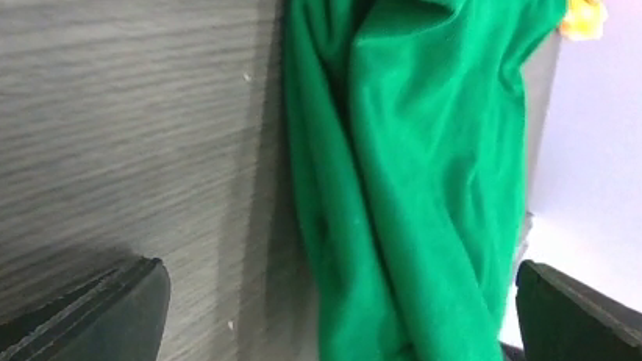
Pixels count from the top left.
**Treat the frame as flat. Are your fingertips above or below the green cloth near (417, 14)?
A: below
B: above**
A

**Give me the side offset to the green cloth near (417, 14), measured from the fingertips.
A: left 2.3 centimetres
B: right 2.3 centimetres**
B

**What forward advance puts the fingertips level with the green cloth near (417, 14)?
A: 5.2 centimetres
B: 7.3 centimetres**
B

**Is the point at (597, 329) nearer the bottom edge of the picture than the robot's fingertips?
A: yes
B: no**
A

